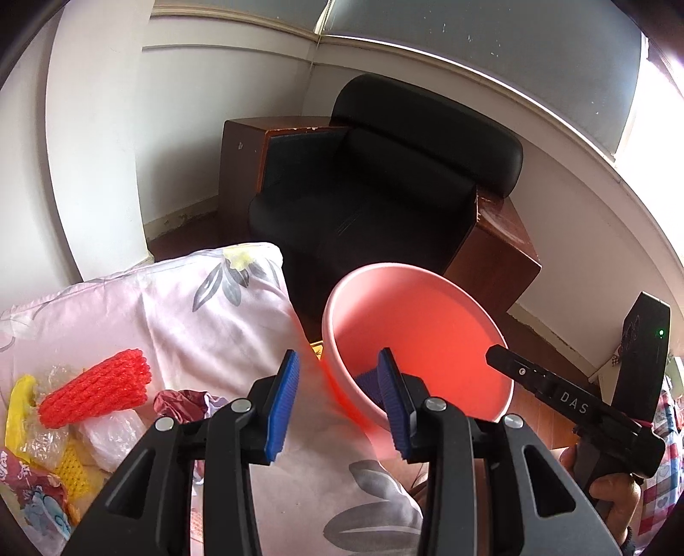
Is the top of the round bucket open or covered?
The top of the bucket is open.
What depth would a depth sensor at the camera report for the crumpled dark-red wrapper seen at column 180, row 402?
Approximately 15.3 centimetres.
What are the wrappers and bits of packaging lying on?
A pale pink floral cloth
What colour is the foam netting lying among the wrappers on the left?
The foam netting is bright red.
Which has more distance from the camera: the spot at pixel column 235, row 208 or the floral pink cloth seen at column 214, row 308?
The spot at pixel column 235, row 208.
